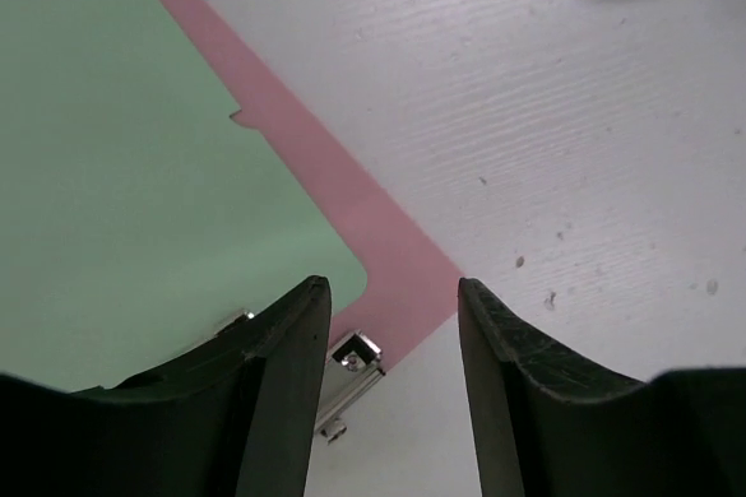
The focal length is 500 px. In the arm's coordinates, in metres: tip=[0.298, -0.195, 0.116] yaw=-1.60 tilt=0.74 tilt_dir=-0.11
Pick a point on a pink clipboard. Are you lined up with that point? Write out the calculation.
Pink clipboard: pixel (406, 301)
Where the gripper would land if lowered straight down: (386, 235)
Offset right in the image: about 0.009 m
Offset up in the image: about -0.035 m
Image right, in the arm's axes = (cos(yaw), sin(yaw)) = (cos(-1.60), sin(-1.60)) = (-0.029, -1.000)
Image up, in the arm's axes = (-sin(yaw), cos(yaw)) = (1.000, -0.029)
Move = offset right * image right + offset up * image up = 0.009 * (-0.029, -1.000) + (-0.035) * (1.000, -0.029) = (-0.035, -0.008) m
Target = tip + move = (0.298, -0.195) + (-0.035, -0.008) = (0.263, -0.203) m
Length of the move = sqrt((-0.035)^2 + (-0.008)^2) = 0.036 m
Lined up (within 0.02 m)? 0.036 >= 0.02, so no
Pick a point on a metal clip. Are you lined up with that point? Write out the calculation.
Metal clip: pixel (352, 371)
Where the gripper would land if lowered straight down: (386, 235)
Offset right in the image: about -0.019 m
Offset up in the image: about -0.072 m
Image right, in the arm's axes = (cos(yaw), sin(yaw)) = (cos(-1.60), sin(-1.60)) = (-0.029, -1.000)
Image up, in the arm's axes = (-sin(yaw), cos(yaw)) = (1.000, -0.029)
Move = offset right * image right + offset up * image up = -0.019 * (-0.029, -1.000) + (-0.072) * (1.000, -0.029) = (-0.071, 0.021) m
Target = tip + move = (0.298, -0.195) + (-0.071, 0.021) = (0.227, -0.174) m
Length of the move = sqrt((-0.071)^2 + 0.021^2) = 0.074 m
Lined up (within 0.02 m)? 0.074 >= 0.02, so no
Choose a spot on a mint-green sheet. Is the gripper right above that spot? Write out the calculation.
Mint-green sheet: pixel (157, 219)
Where the gripper would land if lowered straight down: (386, 235)
Offset right in the image: about -0.109 m
Offset up in the image: about 0.010 m
Image right, in the arm's axes = (cos(yaw), sin(yaw)) = (cos(-1.60), sin(-1.60)) = (-0.029, -1.000)
Image up, in the arm's axes = (-sin(yaw), cos(yaw)) = (1.000, -0.029)
Move = offset right * image right + offset up * image up = -0.109 * (-0.029, -1.000) + 0.010 * (1.000, -0.029) = (0.013, 0.109) m
Target = tip + move = (0.298, -0.195) + (0.013, 0.109) = (0.311, -0.086) m
Length of the move = sqrt(0.013^2 + 0.109^2) = 0.110 m
Lined up (within 0.02 m)? 0.110 >= 0.02, so no
